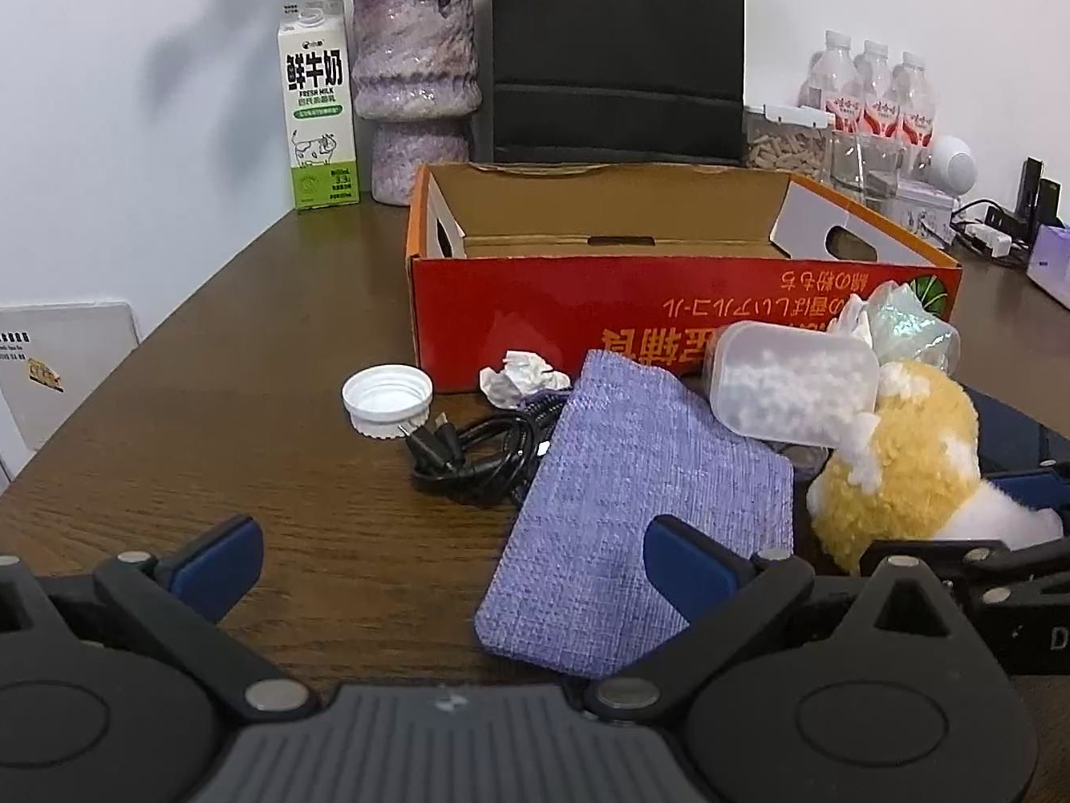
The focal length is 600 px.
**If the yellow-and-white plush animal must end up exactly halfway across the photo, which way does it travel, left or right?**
left

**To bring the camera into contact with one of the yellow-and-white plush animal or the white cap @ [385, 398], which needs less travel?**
the yellow-and-white plush animal

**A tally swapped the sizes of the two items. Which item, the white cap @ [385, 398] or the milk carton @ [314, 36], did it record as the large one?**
the white cap

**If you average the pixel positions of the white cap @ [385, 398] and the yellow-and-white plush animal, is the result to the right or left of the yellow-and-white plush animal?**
left

